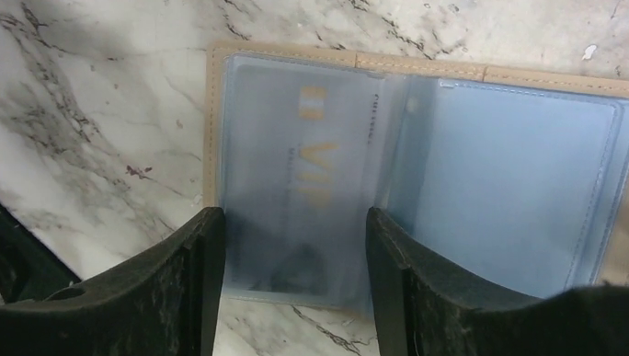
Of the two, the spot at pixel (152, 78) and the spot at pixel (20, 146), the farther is the spot at pixel (20, 146).
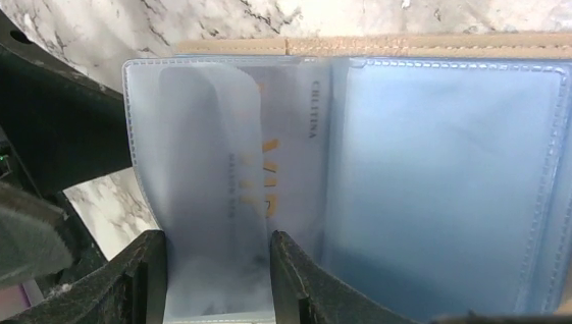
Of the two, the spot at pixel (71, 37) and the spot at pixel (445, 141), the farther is the spot at pixel (71, 37).
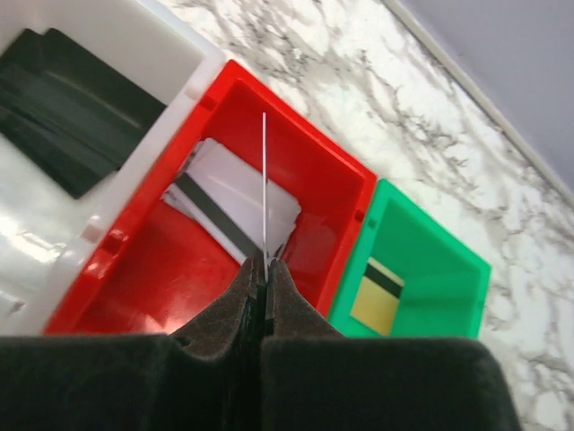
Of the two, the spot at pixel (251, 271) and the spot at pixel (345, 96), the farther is the spot at pixel (345, 96).
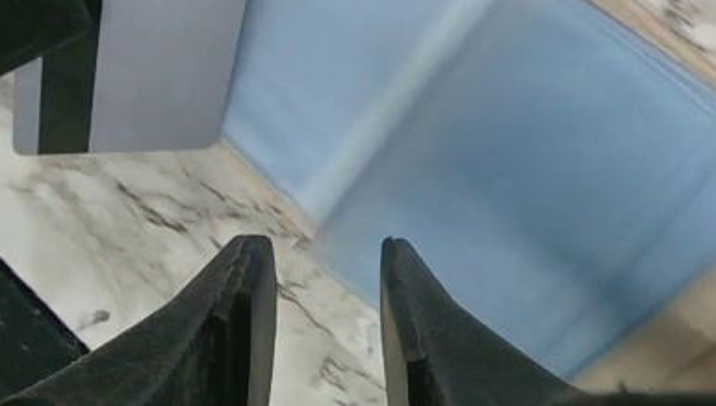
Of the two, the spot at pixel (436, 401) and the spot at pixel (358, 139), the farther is the spot at pixel (358, 139).
